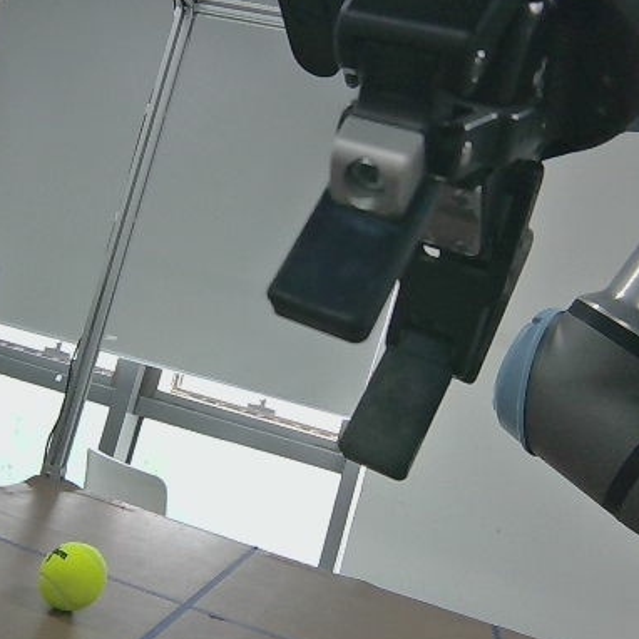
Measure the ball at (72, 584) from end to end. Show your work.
Physical size ≈ 6.5 cm
Edges: (72, 542), (72, 609)
Size in pixels = 609 - 542 = 67 px
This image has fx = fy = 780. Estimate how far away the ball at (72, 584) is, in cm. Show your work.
Distance from the camera = focal length × physical size / size in pixels = 780 × 6.5 / 67 = 75.7 cm
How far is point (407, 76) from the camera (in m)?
0.149
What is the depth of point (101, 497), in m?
1.332
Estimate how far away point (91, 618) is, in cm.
80.0
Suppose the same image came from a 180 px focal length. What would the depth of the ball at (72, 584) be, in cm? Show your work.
Distance from the camera = focal length × physical size / size in pixels = 180 × 6.5 / 67 = 17.5 cm
